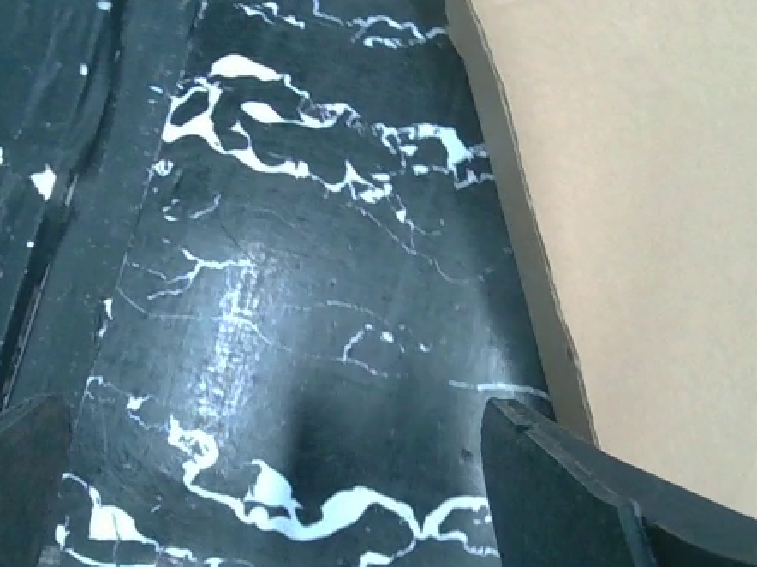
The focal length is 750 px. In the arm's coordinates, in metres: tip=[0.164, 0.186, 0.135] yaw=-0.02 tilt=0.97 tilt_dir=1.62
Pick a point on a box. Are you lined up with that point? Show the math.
Box: pixel (747, 74)
Going straight down, the gripper lands at: (316, 406)
Error right in the picture: about 0.153 m
Error up in the picture: about 0.115 m
Picture right, in the arm's axes = (cos(yaw), sin(yaw)) = (cos(-0.02), sin(-0.02)) = (1.000, -0.020)
Picture up, in the arm's axes = (-sin(yaw), cos(yaw)) = (0.020, 1.000)
Move = error right * picture right + error up * picture up = 0.153 * (1.000, -0.020) + 0.115 * (0.020, 1.000) = (0.155, 0.112) m
Target = tip + move = (0.164, 0.186) + (0.155, 0.112) = (0.319, 0.298) m
Distance to move = sqrt(0.155^2 + 0.112^2) = 0.191 m
Lined up (within 0.02 m)? 0.191 >= 0.02, so no
